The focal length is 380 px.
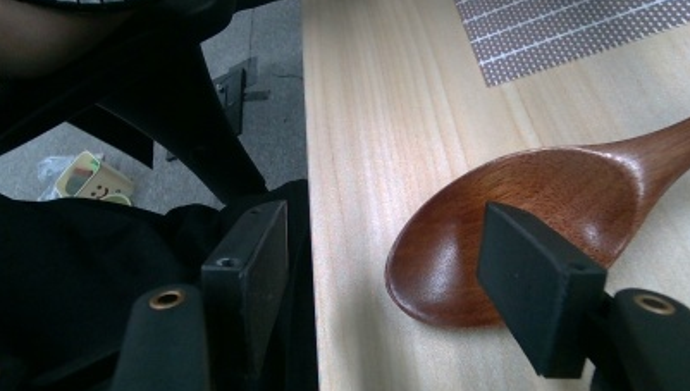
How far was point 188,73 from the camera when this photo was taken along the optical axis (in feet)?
0.991

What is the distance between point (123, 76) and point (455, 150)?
10.20 inches

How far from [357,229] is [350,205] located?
1.1cm

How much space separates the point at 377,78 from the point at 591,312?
130mm

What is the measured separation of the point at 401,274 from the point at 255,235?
3.9 centimetres

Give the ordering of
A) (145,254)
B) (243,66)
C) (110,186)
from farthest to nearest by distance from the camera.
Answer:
(243,66)
(110,186)
(145,254)

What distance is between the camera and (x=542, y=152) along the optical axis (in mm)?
94

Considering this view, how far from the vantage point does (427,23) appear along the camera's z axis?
170 mm

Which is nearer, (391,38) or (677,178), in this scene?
(677,178)

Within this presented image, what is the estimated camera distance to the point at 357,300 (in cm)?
12.3

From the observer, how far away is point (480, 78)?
144 millimetres

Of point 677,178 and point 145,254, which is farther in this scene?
point 145,254

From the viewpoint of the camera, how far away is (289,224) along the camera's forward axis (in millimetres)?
275

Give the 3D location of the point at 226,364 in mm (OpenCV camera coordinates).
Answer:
(-23, 33, 72)

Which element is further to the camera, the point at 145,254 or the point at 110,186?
the point at 110,186

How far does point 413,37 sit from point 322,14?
6.1 centimetres

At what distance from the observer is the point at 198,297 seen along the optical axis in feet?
0.221

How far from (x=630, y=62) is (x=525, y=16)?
0.044 meters

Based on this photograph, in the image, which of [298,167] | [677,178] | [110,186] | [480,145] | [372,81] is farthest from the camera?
[110,186]

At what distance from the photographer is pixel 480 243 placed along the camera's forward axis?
8.7 centimetres

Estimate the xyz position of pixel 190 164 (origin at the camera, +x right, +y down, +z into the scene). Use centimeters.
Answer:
(-16.5, -3.3, 39.9)

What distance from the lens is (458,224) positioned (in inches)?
3.71

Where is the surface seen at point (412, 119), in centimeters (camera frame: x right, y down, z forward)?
(2.7, -3.0, 14.8)
